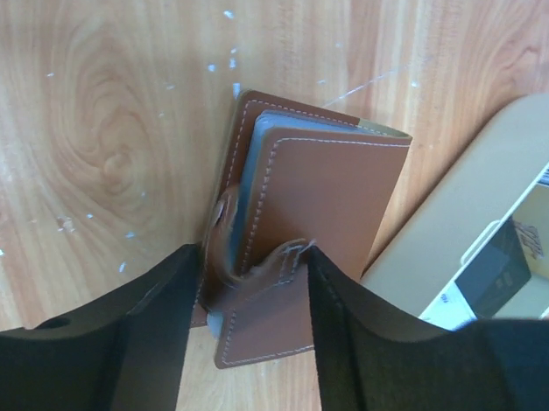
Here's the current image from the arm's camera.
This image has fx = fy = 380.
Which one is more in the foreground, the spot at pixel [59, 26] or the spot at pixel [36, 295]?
the spot at pixel [59, 26]
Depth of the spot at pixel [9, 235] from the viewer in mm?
roughly 123 mm
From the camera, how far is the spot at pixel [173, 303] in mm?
roughly 108 mm
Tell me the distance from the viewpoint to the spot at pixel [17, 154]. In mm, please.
roughly 114 mm
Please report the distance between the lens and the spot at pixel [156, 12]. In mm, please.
roughly 115 mm
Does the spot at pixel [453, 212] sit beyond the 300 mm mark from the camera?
no
